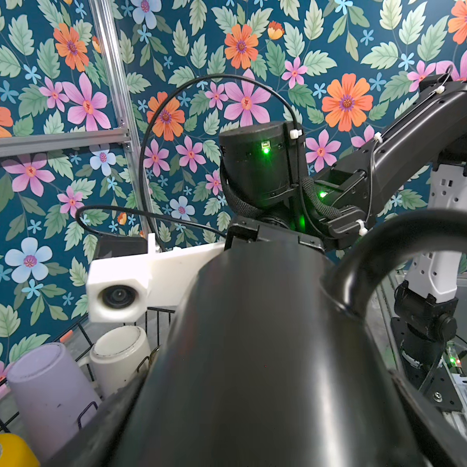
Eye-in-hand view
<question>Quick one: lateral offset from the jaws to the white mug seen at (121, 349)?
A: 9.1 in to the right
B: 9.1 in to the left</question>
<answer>B</answer>
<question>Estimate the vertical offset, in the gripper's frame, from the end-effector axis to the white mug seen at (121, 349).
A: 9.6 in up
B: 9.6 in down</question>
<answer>B</answer>
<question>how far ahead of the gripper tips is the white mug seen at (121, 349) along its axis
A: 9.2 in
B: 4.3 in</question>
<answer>A</answer>
